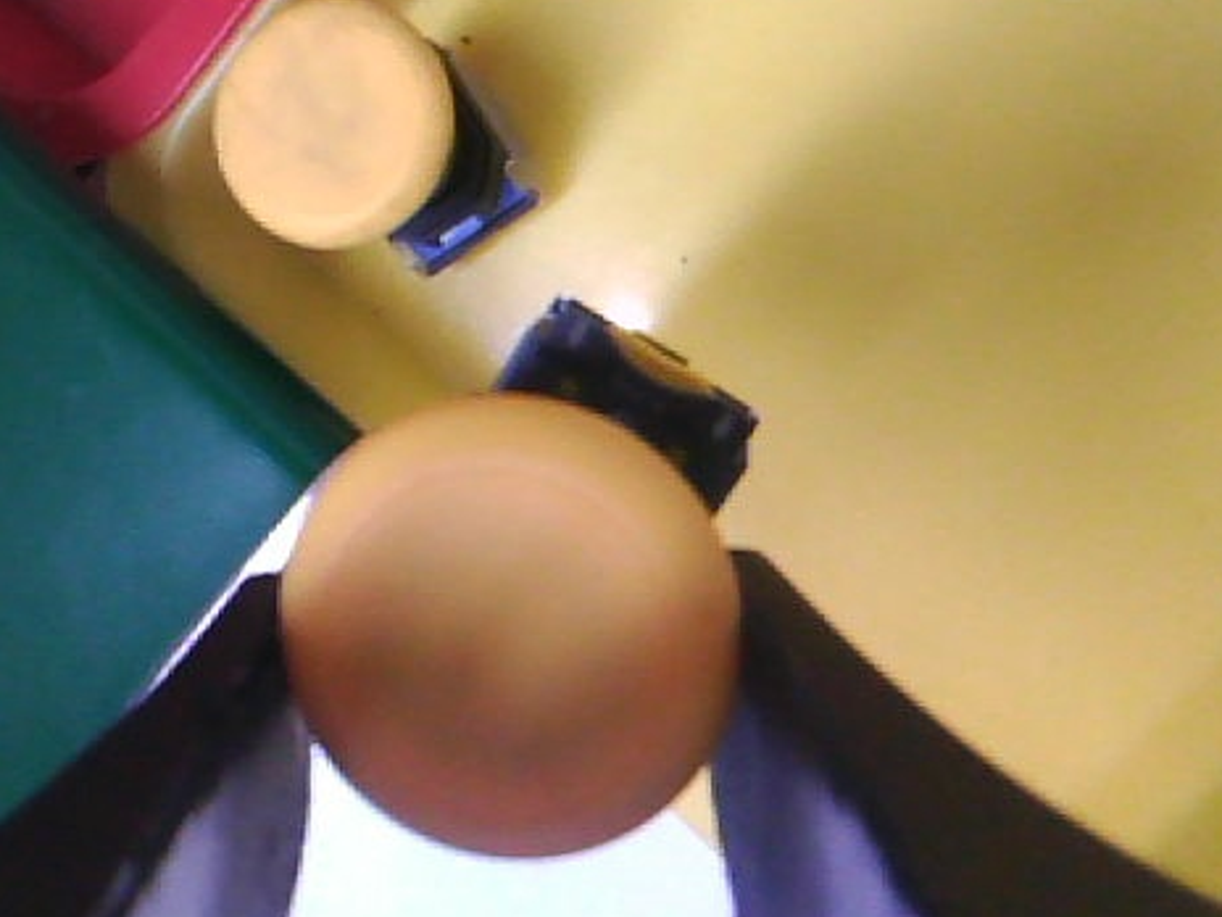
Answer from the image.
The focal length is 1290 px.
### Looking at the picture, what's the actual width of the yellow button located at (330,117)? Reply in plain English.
I'd put it at 38 mm.

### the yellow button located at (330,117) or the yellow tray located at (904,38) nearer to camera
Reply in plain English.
The yellow button is closer to the camera.

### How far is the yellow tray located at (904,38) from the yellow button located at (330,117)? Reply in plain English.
roughly 120 mm

